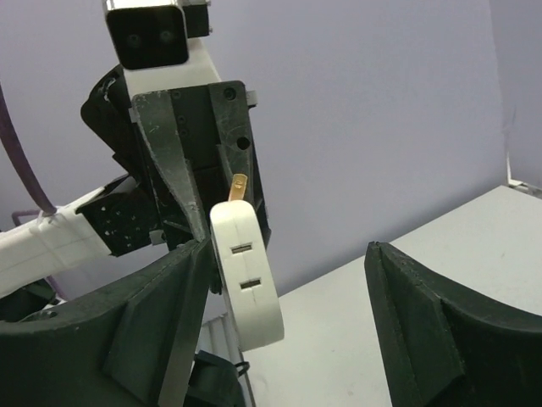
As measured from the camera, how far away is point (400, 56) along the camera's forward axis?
0.702m

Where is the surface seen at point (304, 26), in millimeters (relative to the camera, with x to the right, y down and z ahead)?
(60, -310, 639)

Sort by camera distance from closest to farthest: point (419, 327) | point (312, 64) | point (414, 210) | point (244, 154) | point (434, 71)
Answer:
point (419, 327) < point (244, 154) < point (312, 64) < point (434, 71) < point (414, 210)

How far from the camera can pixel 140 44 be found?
0.210m

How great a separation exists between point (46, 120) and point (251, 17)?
36.7cm

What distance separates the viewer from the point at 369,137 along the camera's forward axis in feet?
2.436

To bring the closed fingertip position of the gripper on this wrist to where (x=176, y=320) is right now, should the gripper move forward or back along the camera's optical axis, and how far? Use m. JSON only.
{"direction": "back", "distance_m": 0.036}

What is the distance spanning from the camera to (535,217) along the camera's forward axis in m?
0.709

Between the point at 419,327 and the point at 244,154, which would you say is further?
the point at 244,154

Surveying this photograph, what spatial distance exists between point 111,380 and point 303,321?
26.01 inches

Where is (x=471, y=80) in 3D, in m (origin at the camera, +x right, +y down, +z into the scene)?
(0.431, -0.265, 0.758)

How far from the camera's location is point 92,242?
1.151 feet

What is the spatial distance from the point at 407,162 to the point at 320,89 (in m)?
0.260

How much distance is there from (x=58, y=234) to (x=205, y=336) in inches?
18.75

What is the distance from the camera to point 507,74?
29.41 inches

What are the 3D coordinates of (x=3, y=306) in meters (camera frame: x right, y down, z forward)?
(-0.294, 0.114, 0.422)

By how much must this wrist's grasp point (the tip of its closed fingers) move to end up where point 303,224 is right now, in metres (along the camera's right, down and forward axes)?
(0.063, 0.025, 0.621)

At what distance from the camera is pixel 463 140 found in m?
0.803

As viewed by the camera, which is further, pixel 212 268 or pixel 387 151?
pixel 387 151

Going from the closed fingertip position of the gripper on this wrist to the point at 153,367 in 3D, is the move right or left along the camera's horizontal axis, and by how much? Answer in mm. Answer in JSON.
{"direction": "left", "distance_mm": 37}

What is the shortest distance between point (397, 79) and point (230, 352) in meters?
0.620

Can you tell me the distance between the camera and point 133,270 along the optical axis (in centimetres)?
71.4

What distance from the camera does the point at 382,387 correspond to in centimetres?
52.1

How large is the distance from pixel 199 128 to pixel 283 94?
0.480 m

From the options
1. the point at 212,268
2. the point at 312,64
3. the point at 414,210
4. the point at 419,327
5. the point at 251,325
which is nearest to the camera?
the point at 419,327

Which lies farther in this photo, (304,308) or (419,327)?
(304,308)

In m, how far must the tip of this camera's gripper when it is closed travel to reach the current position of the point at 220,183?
0.082
